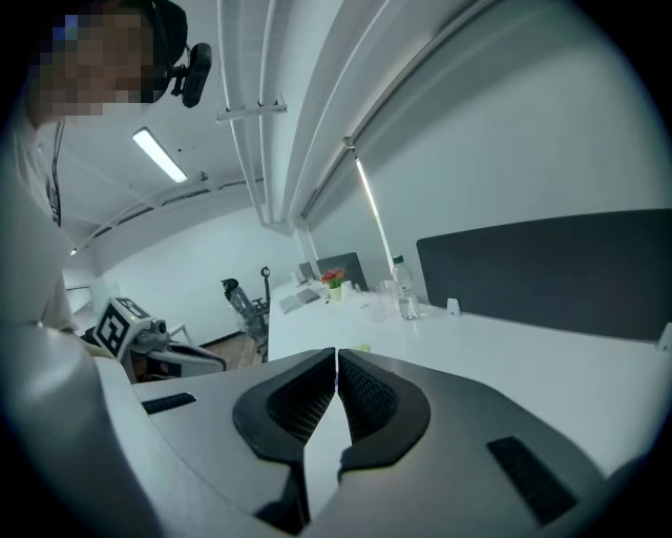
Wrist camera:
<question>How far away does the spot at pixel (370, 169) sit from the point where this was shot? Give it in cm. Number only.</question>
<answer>91.8</answer>
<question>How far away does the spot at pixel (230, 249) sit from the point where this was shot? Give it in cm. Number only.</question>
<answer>286.2</answer>
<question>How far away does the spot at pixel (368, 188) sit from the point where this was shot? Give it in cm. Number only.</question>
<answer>101.0</answer>
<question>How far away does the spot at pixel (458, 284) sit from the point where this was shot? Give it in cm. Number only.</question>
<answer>38.8</answer>
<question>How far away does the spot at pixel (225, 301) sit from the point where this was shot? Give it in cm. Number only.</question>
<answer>280.9</answer>
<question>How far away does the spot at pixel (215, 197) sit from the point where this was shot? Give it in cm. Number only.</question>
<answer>272.9</answer>
